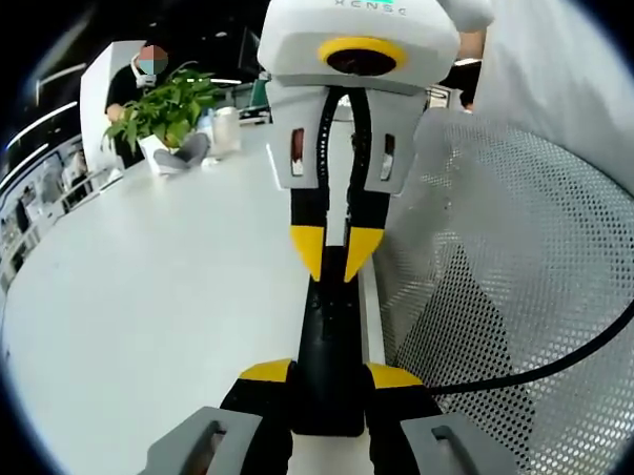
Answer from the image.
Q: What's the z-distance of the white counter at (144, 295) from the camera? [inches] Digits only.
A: 6.6
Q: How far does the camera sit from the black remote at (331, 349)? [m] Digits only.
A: 0.116
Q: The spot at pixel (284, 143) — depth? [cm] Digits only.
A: 11.0
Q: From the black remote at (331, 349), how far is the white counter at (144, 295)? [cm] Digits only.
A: 18.9
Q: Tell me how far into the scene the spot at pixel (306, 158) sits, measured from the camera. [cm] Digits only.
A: 11.3
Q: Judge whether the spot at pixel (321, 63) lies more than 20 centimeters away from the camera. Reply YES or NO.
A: NO
